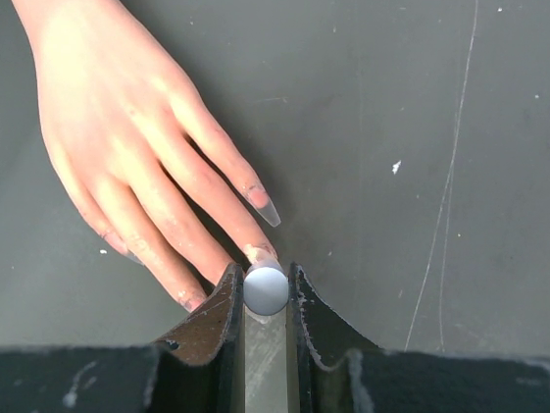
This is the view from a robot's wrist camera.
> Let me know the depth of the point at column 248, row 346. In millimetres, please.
Looks like 186 millimetres.
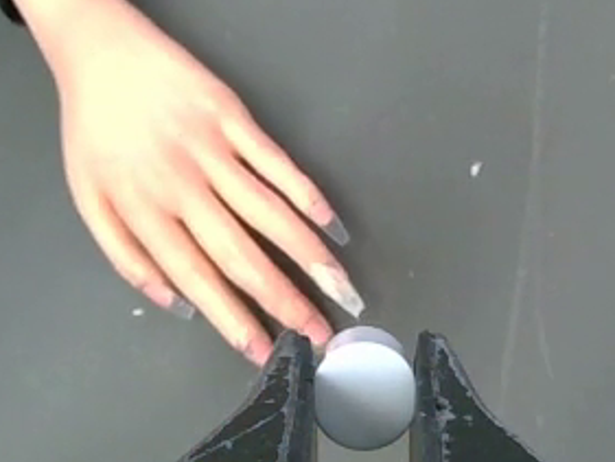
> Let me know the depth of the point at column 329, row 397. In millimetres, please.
Looks like 122 millimetres.
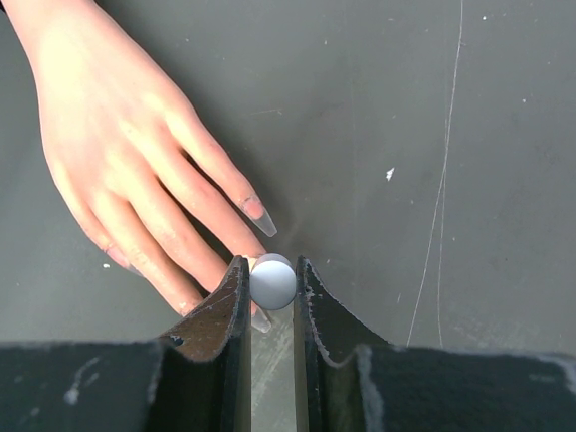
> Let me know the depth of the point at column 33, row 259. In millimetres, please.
Looks like 229 millimetres.
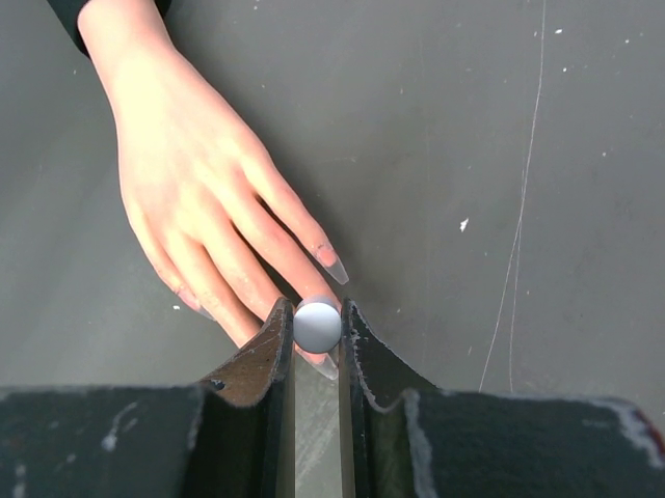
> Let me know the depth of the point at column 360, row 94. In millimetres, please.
Looks like 219 millimetres.
